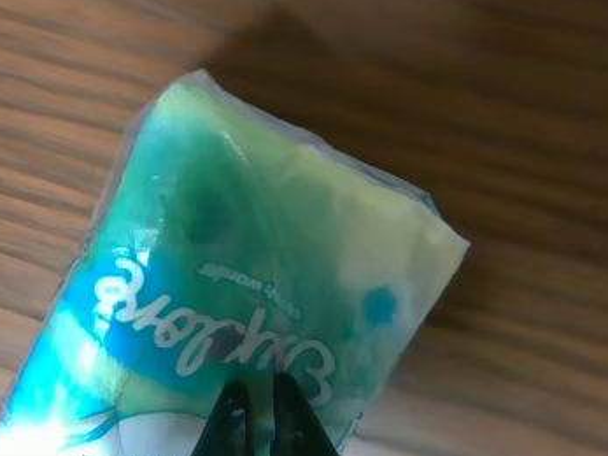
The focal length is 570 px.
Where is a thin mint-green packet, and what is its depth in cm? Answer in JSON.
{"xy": [265, 263], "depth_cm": 8.4}
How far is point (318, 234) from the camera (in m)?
0.084
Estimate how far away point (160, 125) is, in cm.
8.3
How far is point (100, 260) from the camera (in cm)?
8.5
